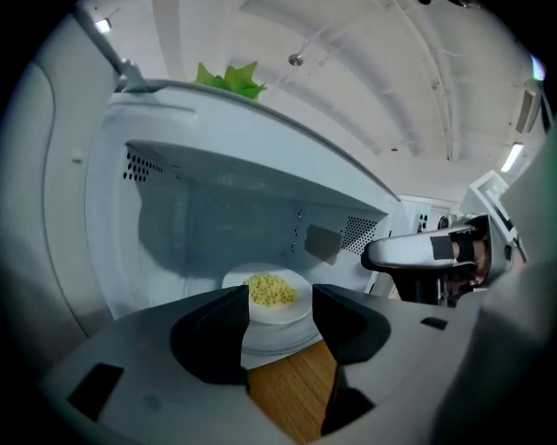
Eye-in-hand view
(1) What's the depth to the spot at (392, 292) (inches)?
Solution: 7.5 in
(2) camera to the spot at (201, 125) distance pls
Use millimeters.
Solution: 48 mm
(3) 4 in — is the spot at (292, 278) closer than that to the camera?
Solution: no
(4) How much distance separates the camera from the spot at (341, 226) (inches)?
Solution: 9.7 in
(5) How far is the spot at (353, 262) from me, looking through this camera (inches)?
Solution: 8.5 in
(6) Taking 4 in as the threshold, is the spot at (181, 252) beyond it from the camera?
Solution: yes
